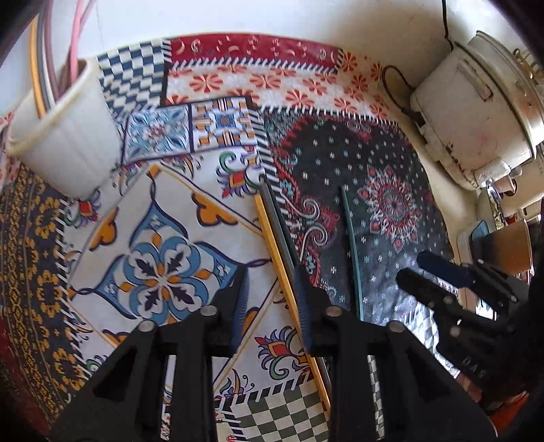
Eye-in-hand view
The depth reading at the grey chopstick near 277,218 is 165 millimetres.
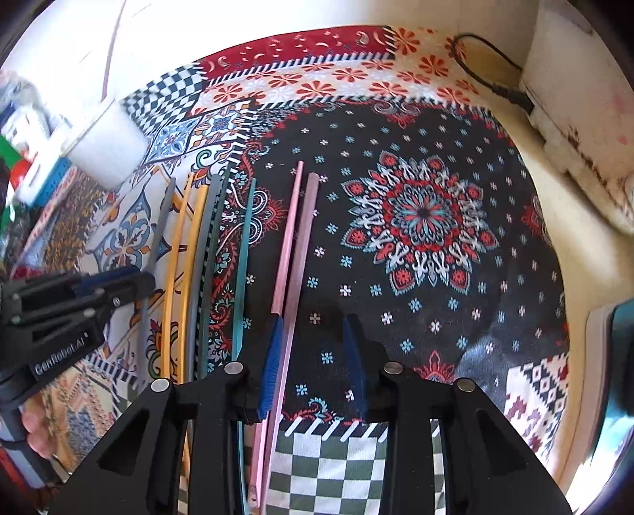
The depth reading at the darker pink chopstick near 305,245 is 146 millimetres.
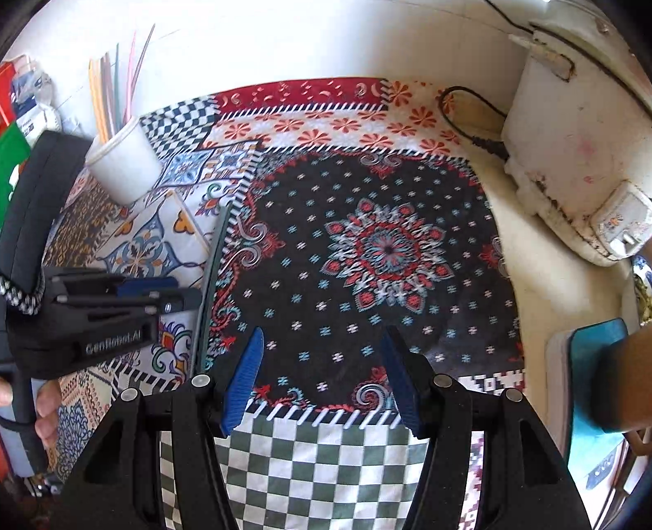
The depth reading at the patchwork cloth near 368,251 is 200 millimetres.
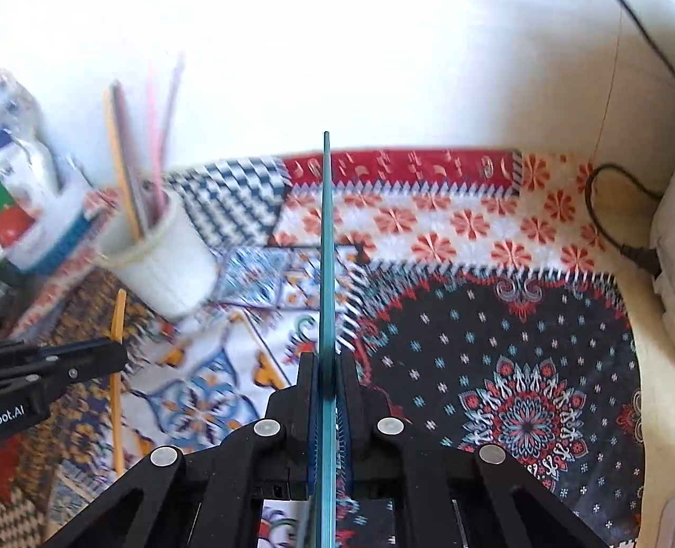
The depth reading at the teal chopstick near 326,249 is 151 millimetres.
